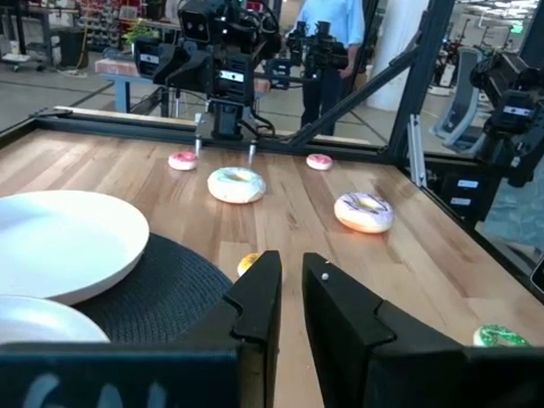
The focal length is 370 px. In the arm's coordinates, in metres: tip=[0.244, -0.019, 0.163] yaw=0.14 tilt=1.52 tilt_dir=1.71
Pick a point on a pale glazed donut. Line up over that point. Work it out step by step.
Pale glazed donut: at (364, 211)
Going straight down, the gripper lands: below the image
Error right in the image ≈ 0.138 m
Error up in the image ≈ 0.362 m
Image right, in the arm's axes = (cos(yaw), sin(yaw)) = (cos(0.14), sin(0.14)) = (0.990, 0.140)
Image up, in the arm's axes = (-sin(yaw), cos(yaw)) = (-0.140, 0.990)
Move = error right × image right + error up × image up = 0.138 × (0.990, 0.140) + 0.362 × (-0.140, 0.990) = (0.086, 0.378) m
New position = tip + move = (0.244, -0.019) + (0.086, 0.378) = (0.330, 0.359) m
Distance to move = √(0.086² + 0.378²) = 0.388 m
Lined up to begin with (within 0.02 m)? 0.388 ≥ 0.02, so no
